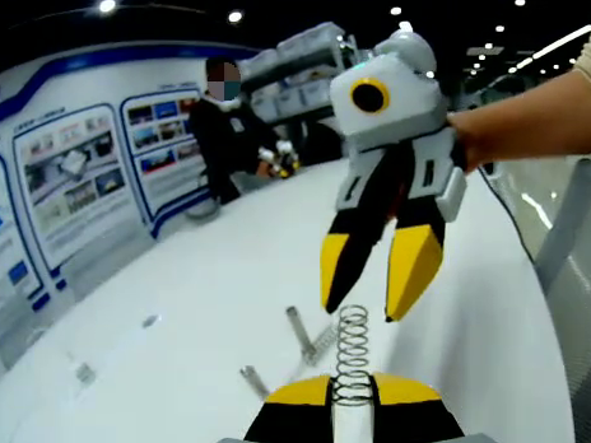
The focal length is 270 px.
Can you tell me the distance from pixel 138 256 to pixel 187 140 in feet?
5.788

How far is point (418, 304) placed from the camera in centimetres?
27.2

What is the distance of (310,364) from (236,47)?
3717mm

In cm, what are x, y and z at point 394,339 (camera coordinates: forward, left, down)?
(23.8, -9.6, 11.7)

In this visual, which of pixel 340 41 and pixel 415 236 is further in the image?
pixel 340 41

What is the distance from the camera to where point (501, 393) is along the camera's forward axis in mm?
131

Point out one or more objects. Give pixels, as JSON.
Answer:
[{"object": "spring", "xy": [352, 343]}]

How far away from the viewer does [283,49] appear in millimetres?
2355

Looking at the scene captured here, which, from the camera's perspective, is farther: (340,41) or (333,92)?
(340,41)

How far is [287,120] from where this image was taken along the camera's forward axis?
8.988 ft

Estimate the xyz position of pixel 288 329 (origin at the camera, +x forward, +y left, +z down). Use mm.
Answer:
(309, 11, 129)

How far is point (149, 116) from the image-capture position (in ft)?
6.771

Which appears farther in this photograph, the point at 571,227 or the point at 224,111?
the point at 224,111

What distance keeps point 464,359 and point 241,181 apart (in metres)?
1.512

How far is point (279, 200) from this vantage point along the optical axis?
1064 mm

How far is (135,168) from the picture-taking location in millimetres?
1969

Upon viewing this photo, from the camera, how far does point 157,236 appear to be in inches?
83.54

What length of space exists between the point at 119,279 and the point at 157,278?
28.7 cm
